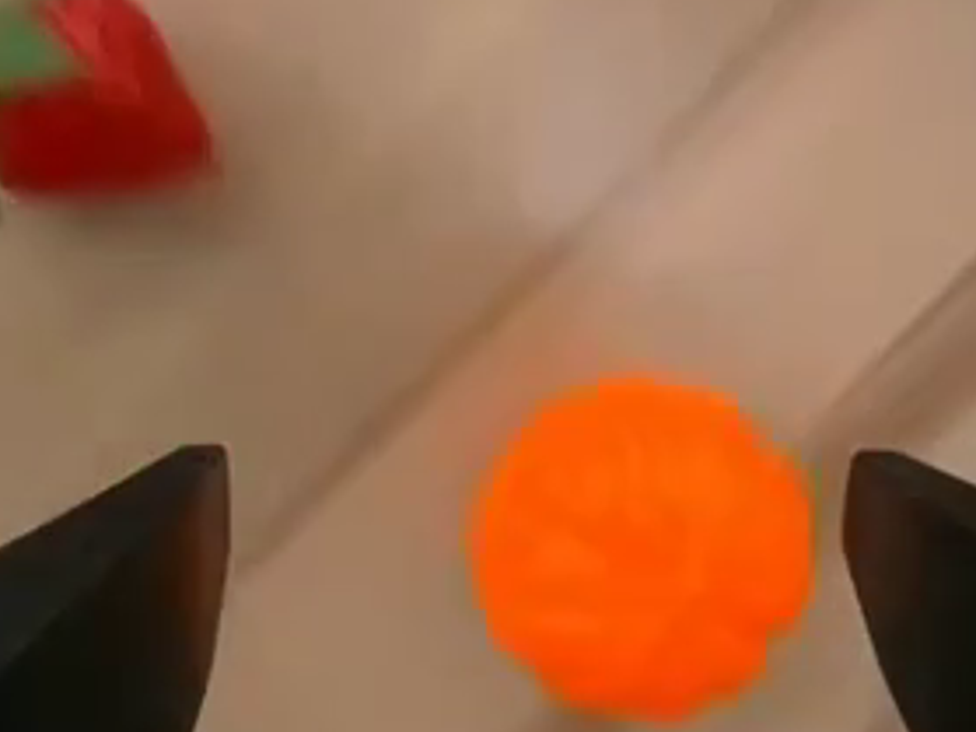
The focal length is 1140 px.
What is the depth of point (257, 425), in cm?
18.6
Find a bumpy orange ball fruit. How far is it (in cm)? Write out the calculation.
Pixel: (641, 544)
Opposite edges: (638, 376), (638, 719)
Size in pixels = 719 - 376 = 343 px
True size ≈ 5.0 cm
Depth = focal length × true size / size in pixels = 1140 × 5.0 / 343 = 16.6 cm
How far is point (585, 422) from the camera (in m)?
0.17
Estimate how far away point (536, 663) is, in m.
0.16
